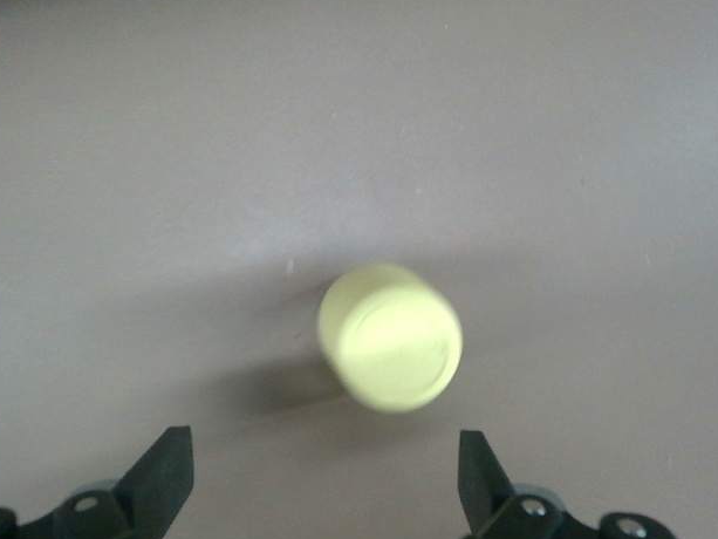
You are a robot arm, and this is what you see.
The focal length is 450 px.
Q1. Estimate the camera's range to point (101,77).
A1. Its depth is about 27.0 cm.

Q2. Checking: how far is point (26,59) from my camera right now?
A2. I'd say 26.6 cm.

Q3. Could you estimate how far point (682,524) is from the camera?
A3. 30.6 cm from the camera.

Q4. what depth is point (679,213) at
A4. I'd estimate 30.3 cm.

